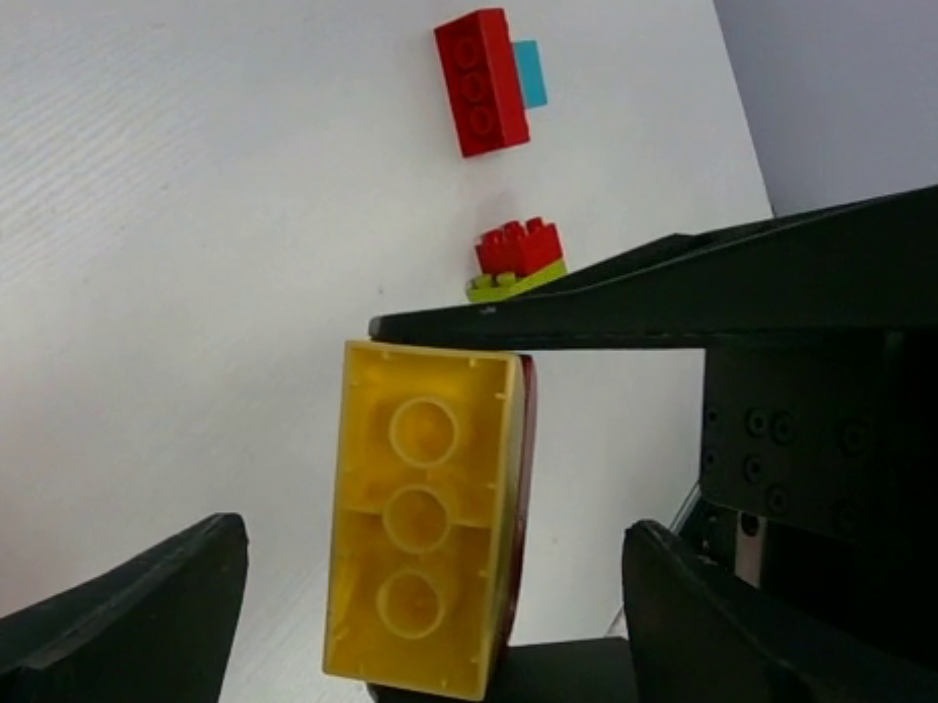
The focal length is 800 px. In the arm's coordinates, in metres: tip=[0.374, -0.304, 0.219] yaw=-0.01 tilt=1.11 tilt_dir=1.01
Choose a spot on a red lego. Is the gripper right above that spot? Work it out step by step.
Red lego: at (477, 55)
Where the gripper would land: (428, 534)
Gap right in the image ≈ 0.176 m
Gap up in the image ≈ 0.200 m
Image right, in the arm's axes = (cos(yaw), sin(yaw)) = (cos(-0.01), sin(-0.01)) = (1.000, -0.010)
Image up, in the arm's axes = (-sin(yaw), cos(yaw)) = (0.010, 1.000)
Move = gap right × image right + gap up × image up = 0.176 × (1.000, -0.010) + 0.200 × (0.010, 1.000) = (0.178, 0.198) m
Target = tip + move = (0.374, -0.304) + (0.178, 0.198) = (0.552, -0.106) m
Length of the move = √(0.178² + 0.198²) = 0.266 m
Lined up (within 0.02 m)? 0.266 ≥ 0.02, so no
